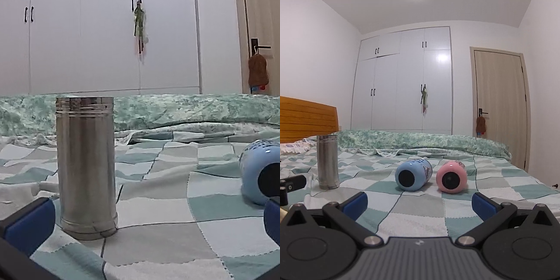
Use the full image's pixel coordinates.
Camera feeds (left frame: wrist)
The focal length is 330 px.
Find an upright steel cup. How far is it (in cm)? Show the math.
Position in the image: (86, 166)
Endpoints: (57, 168), (114, 167)
Apparent size = sqrt((114 - 57)**2 + (168 - 167)**2) = 57 px
Physical size ~ 6.1 cm
Distance = focal length * physical size / apparent size = 330 * 6.1 / 57 = 35.3 cm
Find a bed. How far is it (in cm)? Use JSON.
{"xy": [162, 247], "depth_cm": 29.5}
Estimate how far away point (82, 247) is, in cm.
25.9
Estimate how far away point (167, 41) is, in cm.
235.6
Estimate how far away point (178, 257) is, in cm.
26.8
